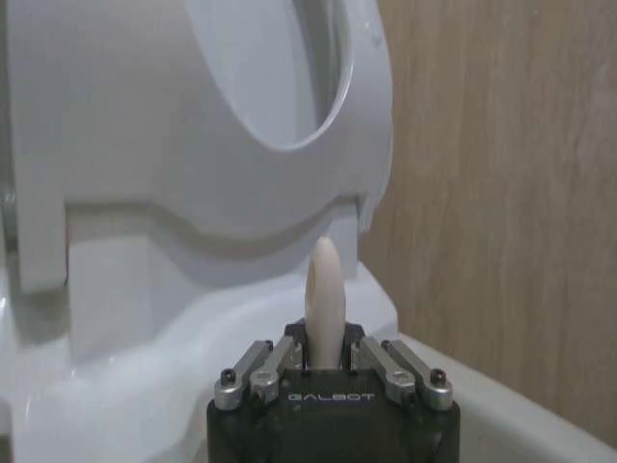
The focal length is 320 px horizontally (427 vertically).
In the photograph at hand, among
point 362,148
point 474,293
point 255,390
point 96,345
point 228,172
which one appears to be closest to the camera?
point 255,390

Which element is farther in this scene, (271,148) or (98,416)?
(271,148)

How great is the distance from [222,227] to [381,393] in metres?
0.177

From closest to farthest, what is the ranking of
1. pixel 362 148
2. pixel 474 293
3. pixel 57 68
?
pixel 57 68
pixel 362 148
pixel 474 293

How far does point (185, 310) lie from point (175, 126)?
10.8 cm

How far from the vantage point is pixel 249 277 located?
296mm

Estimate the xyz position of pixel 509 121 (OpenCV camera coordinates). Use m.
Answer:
(0.361, -0.159, 0.551)

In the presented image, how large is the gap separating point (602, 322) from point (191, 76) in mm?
613

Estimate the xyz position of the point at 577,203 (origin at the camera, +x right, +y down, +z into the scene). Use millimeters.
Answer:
(428, -43, 485)

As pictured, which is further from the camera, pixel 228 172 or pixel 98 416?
pixel 228 172

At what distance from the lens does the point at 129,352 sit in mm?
214

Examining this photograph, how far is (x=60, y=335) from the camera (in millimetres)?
187

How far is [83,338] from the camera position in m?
0.193

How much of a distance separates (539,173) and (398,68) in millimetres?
334

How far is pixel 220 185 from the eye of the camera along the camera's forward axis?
0.239 m

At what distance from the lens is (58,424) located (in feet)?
0.556

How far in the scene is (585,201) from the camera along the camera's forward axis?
47.9cm

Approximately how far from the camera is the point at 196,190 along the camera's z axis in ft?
0.748

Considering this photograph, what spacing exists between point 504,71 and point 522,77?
3.1 centimetres

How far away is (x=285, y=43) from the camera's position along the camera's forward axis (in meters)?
0.379

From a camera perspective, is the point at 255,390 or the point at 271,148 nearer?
the point at 255,390

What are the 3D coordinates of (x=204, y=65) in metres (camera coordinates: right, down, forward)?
(-0.074, -0.092, 0.218)

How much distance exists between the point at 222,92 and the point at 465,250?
1.765 feet
